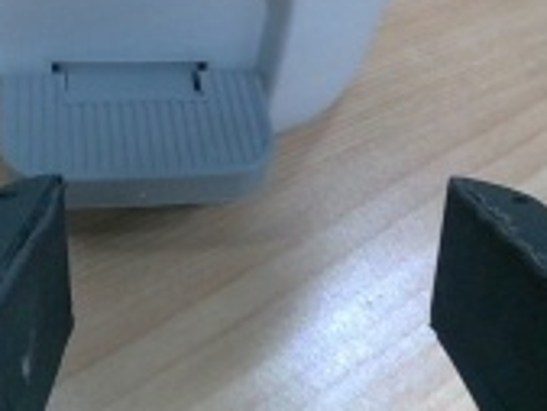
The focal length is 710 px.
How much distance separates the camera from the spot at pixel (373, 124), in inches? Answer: 9.1 in
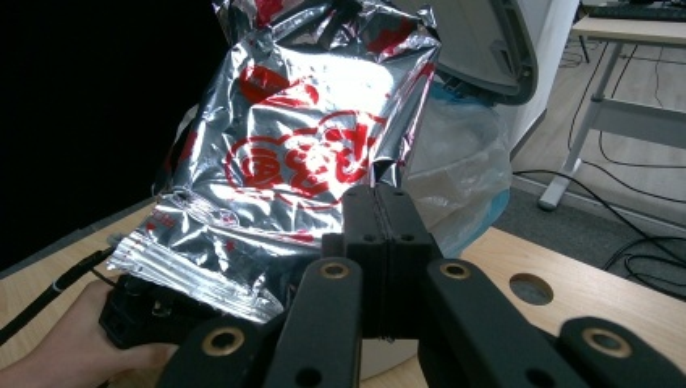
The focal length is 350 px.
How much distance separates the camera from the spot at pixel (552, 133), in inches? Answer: 82.8 in
